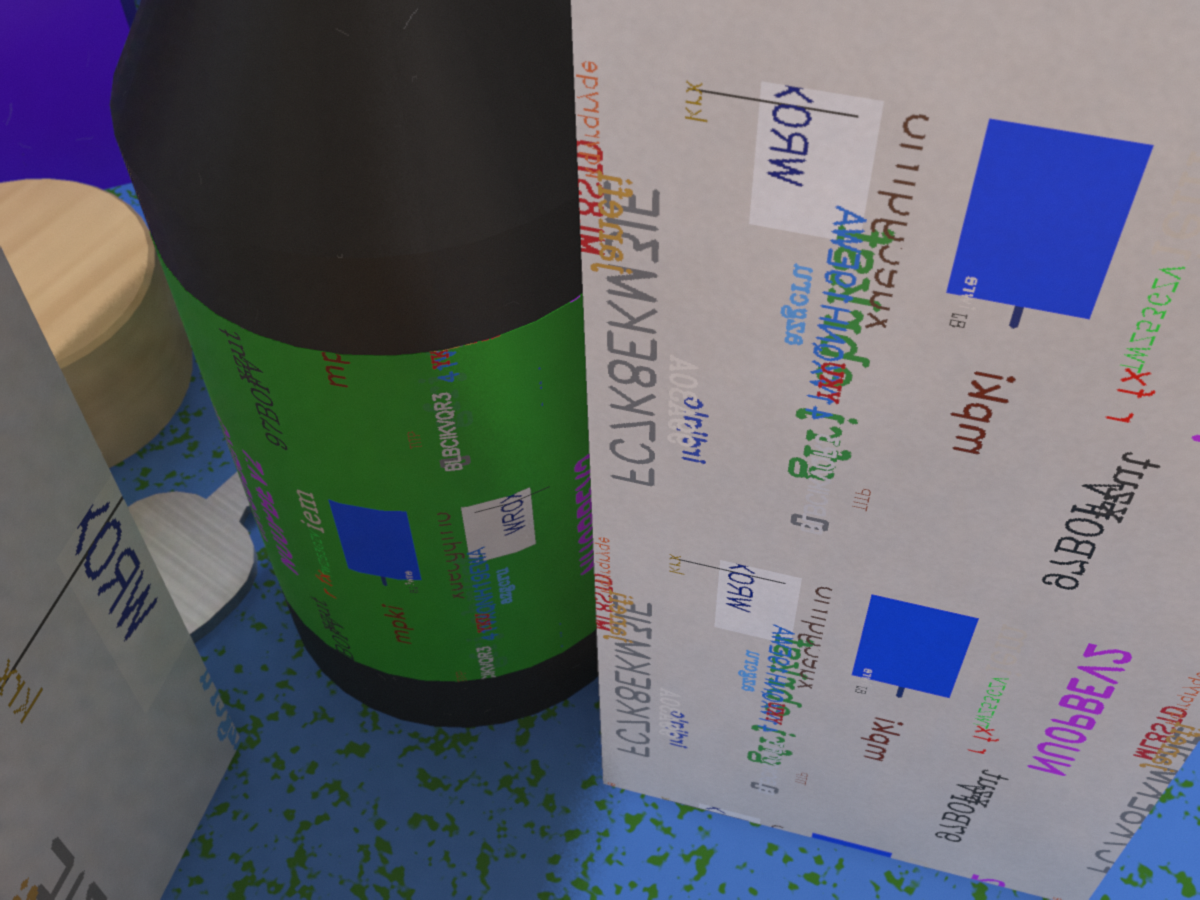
From this vantage point, how far off is the spot at pixel 1082,731? Answer: 16.4 centimeters.
what's the real distance the spot at pixel 1082,731 to the spot at pixel 694,831 Answer: 6.5 centimeters.
Let me check the distance from the spot at pixel 1153,442 to the spot at pixel 393,92. Answer: 7.5 centimeters.
